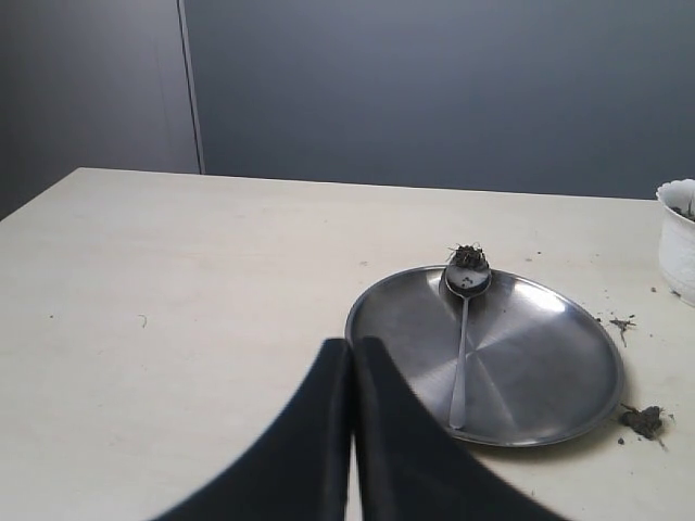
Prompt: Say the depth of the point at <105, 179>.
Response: 689 millimeters

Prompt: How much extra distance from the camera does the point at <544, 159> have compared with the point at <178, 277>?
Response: 468 millimeters

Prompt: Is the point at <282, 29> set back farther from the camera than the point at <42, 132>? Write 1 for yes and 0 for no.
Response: 0

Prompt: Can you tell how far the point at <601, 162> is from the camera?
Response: 956 millimeters

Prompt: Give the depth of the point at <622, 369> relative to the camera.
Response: 387 millimeters

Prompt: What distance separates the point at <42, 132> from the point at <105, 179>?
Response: 518 millimeters

